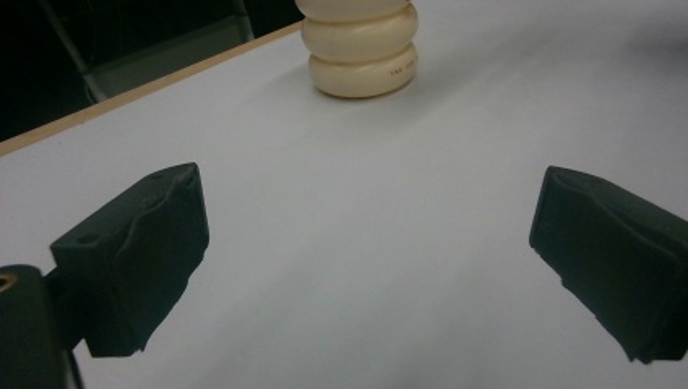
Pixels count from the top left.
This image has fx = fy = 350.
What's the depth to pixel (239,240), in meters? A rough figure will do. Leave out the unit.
0.21

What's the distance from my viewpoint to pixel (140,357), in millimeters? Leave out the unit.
157

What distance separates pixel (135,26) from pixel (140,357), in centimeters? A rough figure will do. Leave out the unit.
180

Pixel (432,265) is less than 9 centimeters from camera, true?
no

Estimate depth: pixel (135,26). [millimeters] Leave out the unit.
1536

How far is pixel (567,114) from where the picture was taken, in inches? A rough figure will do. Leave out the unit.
10

